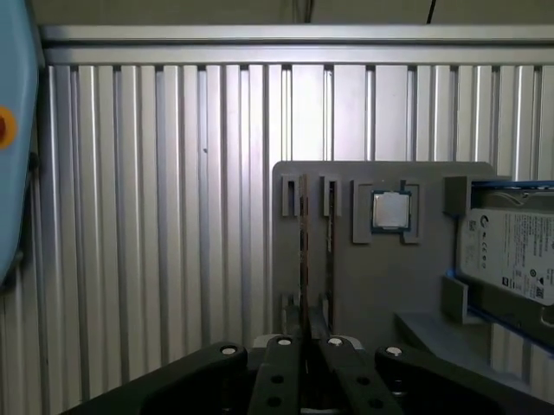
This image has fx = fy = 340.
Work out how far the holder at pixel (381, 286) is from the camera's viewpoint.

0.322 m

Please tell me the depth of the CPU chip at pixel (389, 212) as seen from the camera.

0.306 m

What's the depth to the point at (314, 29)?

0.315 m

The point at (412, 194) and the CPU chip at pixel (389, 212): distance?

0.026 m

